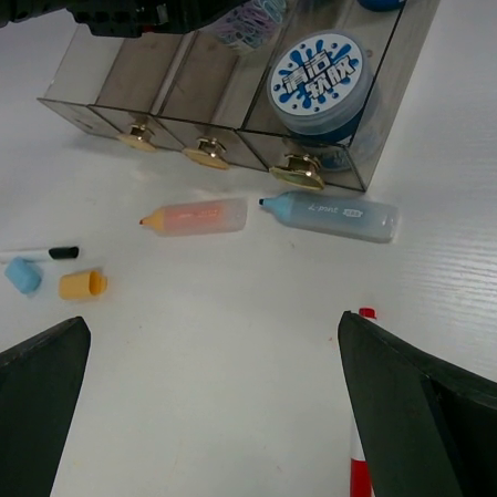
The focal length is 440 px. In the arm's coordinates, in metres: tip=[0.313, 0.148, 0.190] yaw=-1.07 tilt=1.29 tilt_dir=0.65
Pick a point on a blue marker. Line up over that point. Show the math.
Blue marker: at (331, 214)
Going straight down, the gripper lands at: (340, 379)
Gap right in the picture ~ 0.010 m, ignoring height (the point only appears left of the landing spot because of the viewpoint)
Gap up in the picture ~ 0.110 m
Picture right, in the arm's axes = (cos(yaw), sin(yaw)) = (cos(-1.07), sin(-1.07)) = (0.480, -0.877)
Picture up, in the arm's axes = (-sin(yaw), cos(yaw)) = (0.877, 0.480)
Move = gap right * picture right + gap up * picture up = 0.010 * (0.480, -0.877) + 0.110 * (0.877, 0.480) = (0.101, 0.044) m
Target = tip + move = (0.313, 0.148) + (0.101, 0.044) = (0.414, 0.192) m
Length of the move = sqrt(0.101**2 + 0.044**2) = 0.110 m
Lined up already (within 0.02 m)? 0.110 >= 0.02, so no
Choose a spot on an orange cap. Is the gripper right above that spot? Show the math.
Orange cap: at (82, 285)
Going straight down, the gripper lands at: (340, 379)
Gap right in the picture ~ -0.217 m
Gap up in the picture ~ 0.096 m
Picture right, in the arm's axes = (cos(yaw), sin(yaw)) = (cos(-1.07), sin(-1.07)) = (0.480, -0.877)
Picture up, in the arm's axes = (-sin(yaw), cos(yaw)) = (0.877, 0.480)
Move = gap right * picture right + gap up * picture up = -0.217 * (0.480, -0.877) + 0.096 * (0.877, 0.480) = (-0.020, 0.236) m
Target = tip + move = (0.313, 0.148) + (-0.020, 0.236) = (0.293, 0.384) m
Length of the move = sqrt((-0.020)**2 + 0.236**2) = 0.237 m
Lined up (within 0.02 m)? 0.237 >= 0.02, so no
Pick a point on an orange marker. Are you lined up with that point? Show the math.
Orange marker: at (196, 216)
Going straight down, the gripper lands at: (340, 379)
Gap right in the picture ~ -0.099 m
Gap up in the picture ~ 0.135 m
Picture right, in the arm's axes = (cos(yaw), sin(yaw)) = (cos(-1.07), sin(-1.07)) = (0.480, -0.877)
Picture up, in the arm's axes = (-sin(yaw), cos(yaw)) = (0.877, 0.480)
Move = gap right * picture right + gap up * picture up = -0.099 * (0.480, -0.877) + 0.135 * (0.877, 0.480) = (0.071, 0.152) m
Target = tip + move = (0.313, 0.148) + (0.071, 0.152) = (0.384, 0.300) m
Length of the move = sqrt(0.071**2 + 0.152**2) = 0.168 m
Lined up (within 0.02 m)? 0.168 >= 0.02, so no
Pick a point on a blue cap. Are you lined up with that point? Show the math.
Blue cap: at (22, 276)
Going straight down, the gripper lands at: (340, 379)
Gap right in the picture ~ -0.301 m
Gap up in the picture ~ 0.119 m
Picture right, in the arm's axes = (cos(yaw), sin(yaw)) = (cos(-1.07), sin(-1.07)) = (0.480, -0.877)
Picture up, in the arm's axes = (-sin(yaw), cos(yaw)) = (0.877, 0.480)
Move = gap right * picture right + gap up * picture up = -0.301 * (0.480, -0.877) + 0.119 * (0.877, 0.480) = (-0.040, 0.321) m
Target = tip + move = (0.313, 0.148) + (-0.040, 0.321) = (0.273, 0.469) m
Length of the move = sqrt((-0.040)**2 + 0.321**2) = 0.323 m
Lined up (within 0.02 m)? 0.323 >= 0.02, so no
